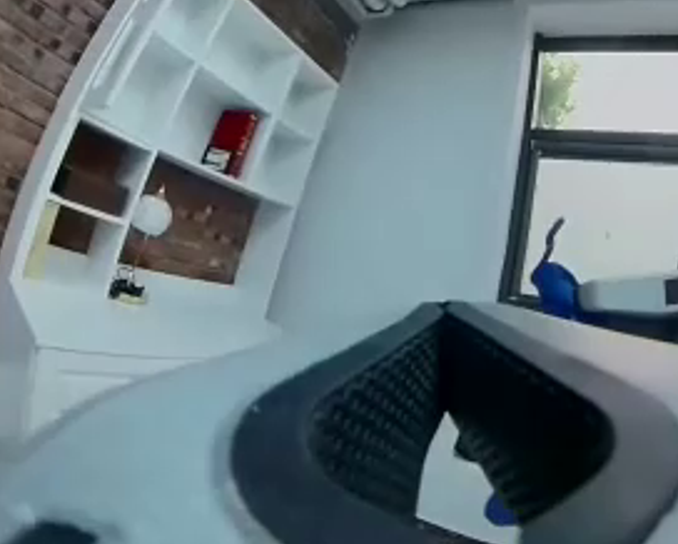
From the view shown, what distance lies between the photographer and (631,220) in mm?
1409

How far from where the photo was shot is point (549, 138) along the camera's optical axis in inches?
63.20

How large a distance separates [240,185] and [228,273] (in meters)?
0.583

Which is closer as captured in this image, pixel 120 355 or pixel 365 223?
pixel 120 355

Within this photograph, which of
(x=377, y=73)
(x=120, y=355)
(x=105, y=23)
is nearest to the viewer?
(x=120, y=355)

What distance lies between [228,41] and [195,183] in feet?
2.084

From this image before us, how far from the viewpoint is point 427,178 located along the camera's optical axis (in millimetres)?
1710

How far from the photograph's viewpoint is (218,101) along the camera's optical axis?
4.848ft

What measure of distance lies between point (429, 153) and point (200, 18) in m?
1.182

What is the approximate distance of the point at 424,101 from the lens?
1.763 m

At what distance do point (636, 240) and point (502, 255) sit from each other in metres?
0.633

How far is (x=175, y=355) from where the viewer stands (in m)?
1.031

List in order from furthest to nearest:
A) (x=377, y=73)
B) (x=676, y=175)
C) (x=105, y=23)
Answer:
(x=377, y=73) > (x=676, y=175) > (x=105, y=23)

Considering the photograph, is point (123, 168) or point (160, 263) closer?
point (123, 168)

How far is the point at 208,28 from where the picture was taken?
1.181m

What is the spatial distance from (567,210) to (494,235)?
45.3 cm

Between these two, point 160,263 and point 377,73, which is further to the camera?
point 377,73

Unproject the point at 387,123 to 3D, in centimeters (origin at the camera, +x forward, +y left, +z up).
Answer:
(187.4, -23.9, 76.7)

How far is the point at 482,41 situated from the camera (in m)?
1.608

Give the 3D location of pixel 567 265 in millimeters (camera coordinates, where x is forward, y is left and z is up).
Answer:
(1586, -1034, -30)

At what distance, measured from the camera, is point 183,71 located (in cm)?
119.0

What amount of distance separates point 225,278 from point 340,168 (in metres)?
0.807

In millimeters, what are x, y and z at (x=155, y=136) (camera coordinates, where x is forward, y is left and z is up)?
(1196, 628, 407)
